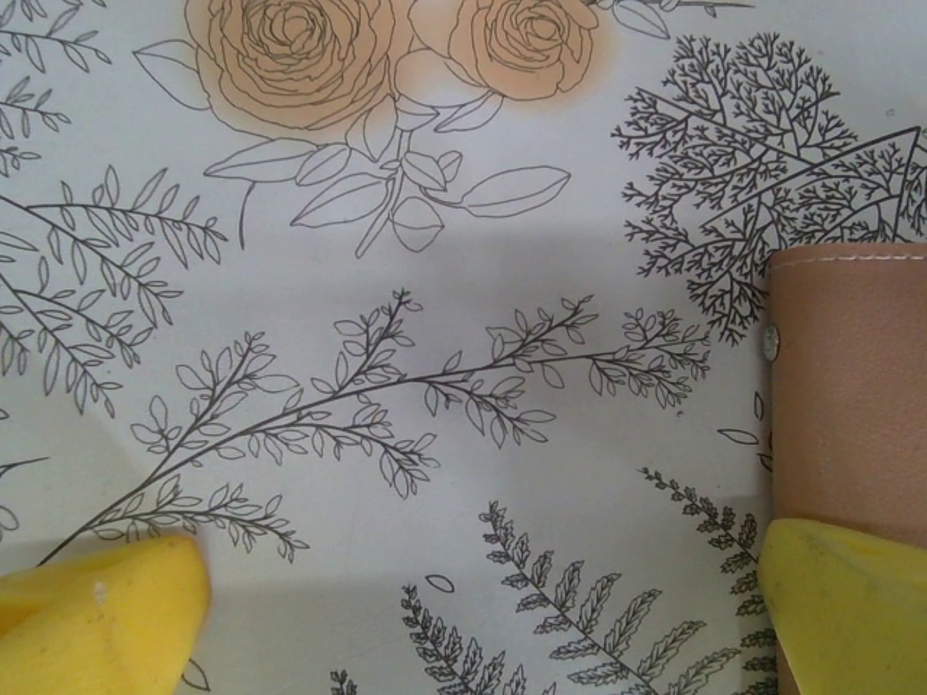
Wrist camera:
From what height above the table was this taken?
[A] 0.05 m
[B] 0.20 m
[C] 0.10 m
[C] 0.10 m
